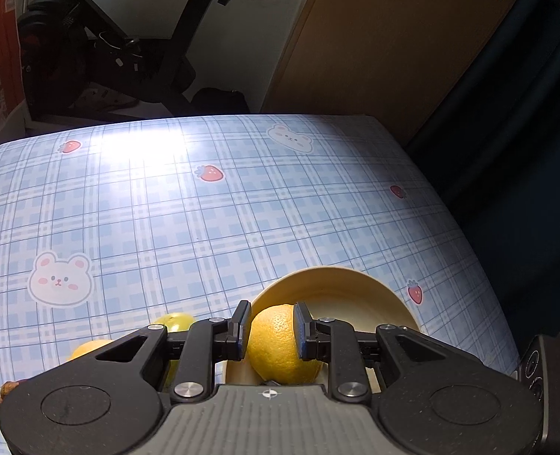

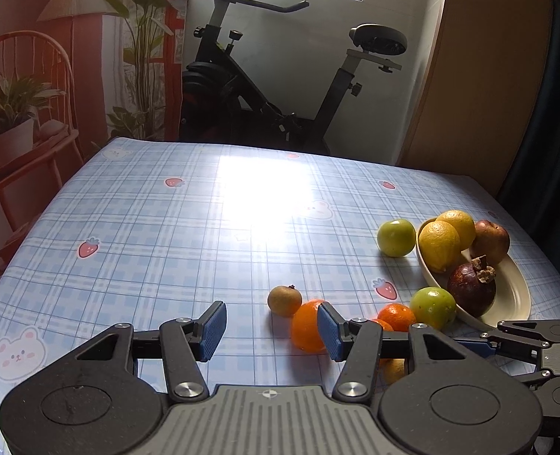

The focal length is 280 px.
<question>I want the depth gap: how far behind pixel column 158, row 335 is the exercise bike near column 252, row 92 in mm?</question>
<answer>921 mm.</answer>
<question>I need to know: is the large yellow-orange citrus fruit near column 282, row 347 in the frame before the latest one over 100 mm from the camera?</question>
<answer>Yes.</answer>
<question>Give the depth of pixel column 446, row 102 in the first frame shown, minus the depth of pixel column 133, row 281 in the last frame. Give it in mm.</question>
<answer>212 mm.</answer>
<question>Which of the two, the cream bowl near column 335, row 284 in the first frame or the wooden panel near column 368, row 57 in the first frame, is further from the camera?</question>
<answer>The wooden panel.</answer>
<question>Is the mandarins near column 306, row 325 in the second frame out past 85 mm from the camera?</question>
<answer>Yes.</answer>
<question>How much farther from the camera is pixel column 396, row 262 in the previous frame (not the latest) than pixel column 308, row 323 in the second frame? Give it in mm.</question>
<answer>122 mm.</answer>
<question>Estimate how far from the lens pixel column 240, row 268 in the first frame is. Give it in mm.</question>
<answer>239 mm.</answer>
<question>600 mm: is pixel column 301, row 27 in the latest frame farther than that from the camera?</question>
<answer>Yes.</answer>
